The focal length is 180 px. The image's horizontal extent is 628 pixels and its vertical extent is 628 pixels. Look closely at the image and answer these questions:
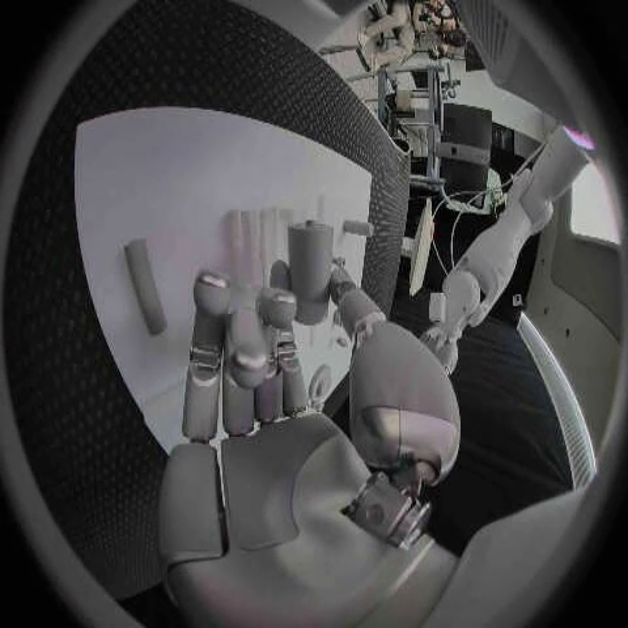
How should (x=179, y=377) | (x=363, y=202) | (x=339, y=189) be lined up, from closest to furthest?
1. (x=179, y=377)
2. (x=339, y=189)
3. (x=363, y=202)

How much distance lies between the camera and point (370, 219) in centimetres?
33.0

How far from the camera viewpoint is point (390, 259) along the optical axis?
0.521 m

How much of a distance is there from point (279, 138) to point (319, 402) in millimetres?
338

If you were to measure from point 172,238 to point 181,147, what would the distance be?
0.172 ft

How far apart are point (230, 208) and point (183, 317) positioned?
0.078 m

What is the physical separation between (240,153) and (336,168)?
14.2cm

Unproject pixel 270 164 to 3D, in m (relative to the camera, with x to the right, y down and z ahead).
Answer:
(-0.036, -0.109, 0.135)

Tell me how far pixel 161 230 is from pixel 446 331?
0.445 m

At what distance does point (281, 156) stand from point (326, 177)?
0.238 feet

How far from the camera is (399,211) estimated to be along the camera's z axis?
484 millimetres

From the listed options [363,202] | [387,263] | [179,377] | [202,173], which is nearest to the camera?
[202,173]

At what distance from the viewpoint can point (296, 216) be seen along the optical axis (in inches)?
6.91

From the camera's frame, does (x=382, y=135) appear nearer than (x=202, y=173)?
No

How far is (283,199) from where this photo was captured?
0.517 feet

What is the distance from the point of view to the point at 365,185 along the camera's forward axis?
0.275 meters

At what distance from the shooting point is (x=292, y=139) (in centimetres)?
14.3

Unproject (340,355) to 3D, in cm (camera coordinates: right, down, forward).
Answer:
(6.9, 7.5, 38.5)

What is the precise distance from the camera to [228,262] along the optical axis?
5.27 inches

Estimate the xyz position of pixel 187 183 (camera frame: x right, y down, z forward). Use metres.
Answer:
(-0.085, -0.072, 0.091)

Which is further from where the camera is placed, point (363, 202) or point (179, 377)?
point (363, 202)

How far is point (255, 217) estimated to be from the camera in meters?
0.138
